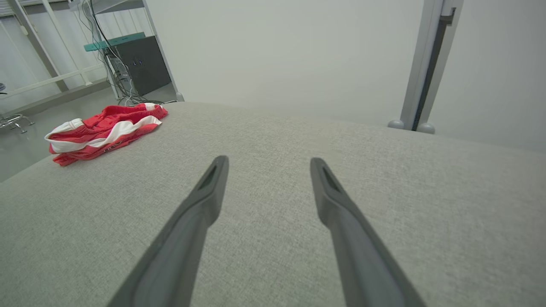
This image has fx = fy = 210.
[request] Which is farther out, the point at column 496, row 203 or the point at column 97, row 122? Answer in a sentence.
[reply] The point at column 97, row 122 is the more distant one.
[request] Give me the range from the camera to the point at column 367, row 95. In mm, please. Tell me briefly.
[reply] Around 563 mm.
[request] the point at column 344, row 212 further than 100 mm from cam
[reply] No
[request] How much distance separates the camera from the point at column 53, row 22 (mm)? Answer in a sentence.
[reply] I'd say 1939 mm.
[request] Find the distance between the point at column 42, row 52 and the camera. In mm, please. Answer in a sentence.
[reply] I'd say 1975 mm.
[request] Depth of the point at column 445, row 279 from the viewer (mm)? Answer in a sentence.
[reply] That's 131 mm.
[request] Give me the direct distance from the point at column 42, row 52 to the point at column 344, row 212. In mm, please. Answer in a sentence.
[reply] They're about 3202 mm apart.
